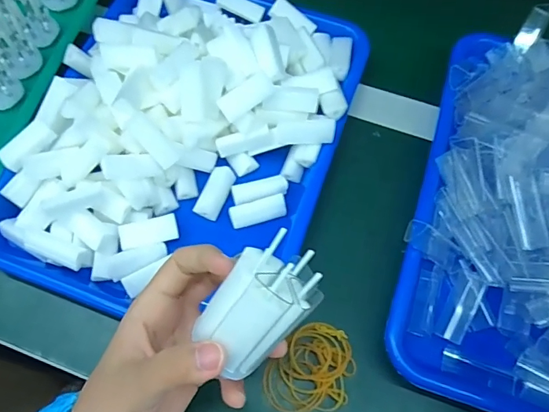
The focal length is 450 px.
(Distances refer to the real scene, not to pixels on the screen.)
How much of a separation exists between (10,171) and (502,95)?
41.1 cm

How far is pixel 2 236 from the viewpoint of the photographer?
348 mm

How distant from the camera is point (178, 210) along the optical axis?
0.371 m

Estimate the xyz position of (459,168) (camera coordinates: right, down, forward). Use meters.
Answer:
(0.145, -0.029, 0.373)

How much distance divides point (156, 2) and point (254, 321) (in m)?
0.348

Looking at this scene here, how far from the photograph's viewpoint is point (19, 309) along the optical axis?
0.350m

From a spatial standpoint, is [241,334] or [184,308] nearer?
[241,334]

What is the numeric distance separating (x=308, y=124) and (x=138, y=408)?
26.1 cm

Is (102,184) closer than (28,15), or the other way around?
(102,184)

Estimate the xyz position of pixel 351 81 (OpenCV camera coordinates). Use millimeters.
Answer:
(68, -112, 419)

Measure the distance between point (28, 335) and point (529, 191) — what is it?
40.4 cm

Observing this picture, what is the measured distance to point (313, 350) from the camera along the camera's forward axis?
337mm

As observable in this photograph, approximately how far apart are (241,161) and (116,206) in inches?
4.44

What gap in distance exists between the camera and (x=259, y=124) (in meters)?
0.375

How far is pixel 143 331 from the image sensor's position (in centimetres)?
24.0

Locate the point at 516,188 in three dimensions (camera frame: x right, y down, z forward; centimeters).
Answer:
(18.3, -1.3, 36.3)

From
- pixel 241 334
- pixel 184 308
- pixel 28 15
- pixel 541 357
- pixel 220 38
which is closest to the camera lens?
pixel 241 334

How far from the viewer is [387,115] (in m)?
0.438

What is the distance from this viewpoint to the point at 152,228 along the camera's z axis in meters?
0.351

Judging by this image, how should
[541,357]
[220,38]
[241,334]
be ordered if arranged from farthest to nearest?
[220,38] → [541,357] → [241,334]

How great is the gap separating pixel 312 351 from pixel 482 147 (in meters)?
0.208

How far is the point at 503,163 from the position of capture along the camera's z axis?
37.2 cm

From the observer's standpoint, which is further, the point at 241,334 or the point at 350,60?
the point at 350,60
